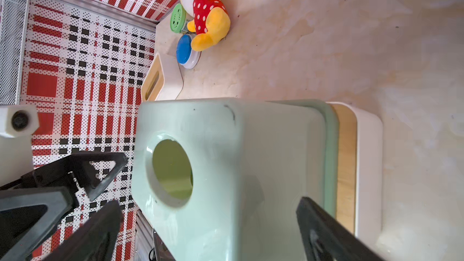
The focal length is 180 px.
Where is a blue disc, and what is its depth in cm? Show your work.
Pixel: (184, 49)
Endpoints: (184, 35), (184, 63)
Span in pixels = 63 - 35 = 28 px
Actual span: about 7.1 cm
Distance = focal length * actual span / span in pixels = 180 * 7.1 / 28 = 45.6 cm
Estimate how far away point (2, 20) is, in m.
0.515
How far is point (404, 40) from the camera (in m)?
0.183
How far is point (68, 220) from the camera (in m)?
0.641
